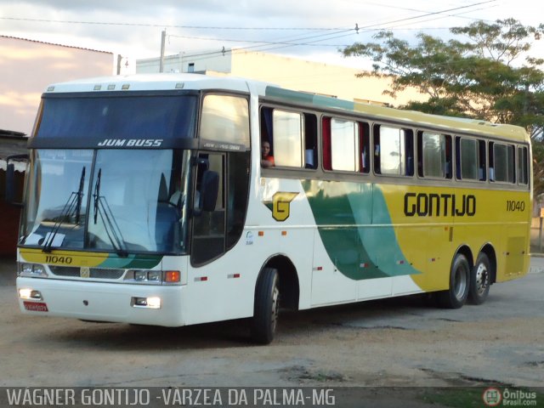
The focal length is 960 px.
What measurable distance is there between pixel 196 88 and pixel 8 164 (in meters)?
2.59

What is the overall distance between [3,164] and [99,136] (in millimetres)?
10307

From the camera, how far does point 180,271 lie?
10.5 m

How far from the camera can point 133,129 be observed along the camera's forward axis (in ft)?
36.1

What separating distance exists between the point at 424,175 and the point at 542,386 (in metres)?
6.73

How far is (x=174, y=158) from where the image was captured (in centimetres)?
1072

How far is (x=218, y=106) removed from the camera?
11.2 m

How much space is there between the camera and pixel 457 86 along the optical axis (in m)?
37.2

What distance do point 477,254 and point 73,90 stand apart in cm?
894

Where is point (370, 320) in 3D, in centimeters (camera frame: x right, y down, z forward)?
(153, 181, 1499)

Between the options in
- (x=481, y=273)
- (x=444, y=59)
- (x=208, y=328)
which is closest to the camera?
(x=208, y=328)

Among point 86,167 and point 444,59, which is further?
point 444,59

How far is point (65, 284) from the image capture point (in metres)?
10.8

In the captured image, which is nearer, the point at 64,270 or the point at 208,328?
the point at 64,270

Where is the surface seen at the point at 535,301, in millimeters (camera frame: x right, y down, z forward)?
(5036, 1863, 18438)

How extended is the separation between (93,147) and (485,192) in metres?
9.00

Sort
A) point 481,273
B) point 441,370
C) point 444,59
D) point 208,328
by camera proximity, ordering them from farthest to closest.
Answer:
1. point 444,59
2. point 481,273
3. point 208,328
4. point 441,370

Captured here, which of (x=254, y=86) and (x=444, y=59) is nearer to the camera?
(x=254, y=86)

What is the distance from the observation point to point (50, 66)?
33219 mm

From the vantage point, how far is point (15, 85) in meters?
32.9

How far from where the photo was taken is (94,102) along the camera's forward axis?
11367mm

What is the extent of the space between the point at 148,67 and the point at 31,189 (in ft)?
137

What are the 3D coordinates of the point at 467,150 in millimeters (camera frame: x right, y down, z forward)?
(3481, -963, 17188)
